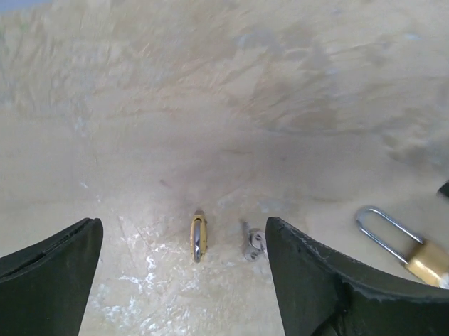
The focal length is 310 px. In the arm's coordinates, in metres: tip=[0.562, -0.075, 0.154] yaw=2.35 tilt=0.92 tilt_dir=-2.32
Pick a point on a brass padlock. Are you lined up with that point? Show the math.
Brass padlock: at (430, 262)
Going straight down, the gripper lands at: (196, 214)
Offset right in the image ≈ 0.191 m
Offset up in the image ≈ -0.038 m
Image right, in the arm's axes = (cos(yaw), sin(yaw)) = (cos(2.35), sin(2.35)) = (-0.703, 0.711)
Image up, in the arm's axes = (-sin(yaw), cos(yaw)) = (-0.711, -0.703)
Move = offset right × image right + offset up × image up = 0.191 × (-0.703, 0.711) + (-0.038) × (-0.711, -0.703) = (-0.107, 0.163) m
Target = tip + move = (0.562, -0.075) + (-0.107, 0.163) = (0.455, 0.088) m
Length of the move = √((-0.107)² + 0.163²) = 0.195 m
Lined up (within 0.02 m)? 0.195 ≥ 0.02, so no
